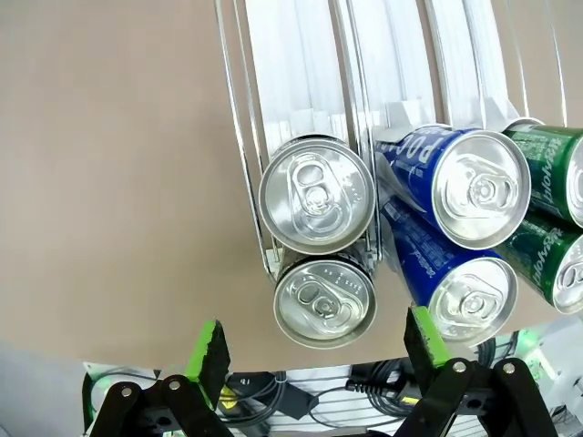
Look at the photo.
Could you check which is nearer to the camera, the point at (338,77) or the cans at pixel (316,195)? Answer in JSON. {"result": "cans at pixel (316,195)"}
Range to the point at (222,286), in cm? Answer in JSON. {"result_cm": 30.2}
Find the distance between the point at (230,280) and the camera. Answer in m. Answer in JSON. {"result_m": 0.300}
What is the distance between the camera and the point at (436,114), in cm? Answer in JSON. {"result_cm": 24.0}
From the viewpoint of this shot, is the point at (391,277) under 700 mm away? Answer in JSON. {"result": true}
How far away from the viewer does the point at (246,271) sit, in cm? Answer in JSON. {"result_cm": 29.6}
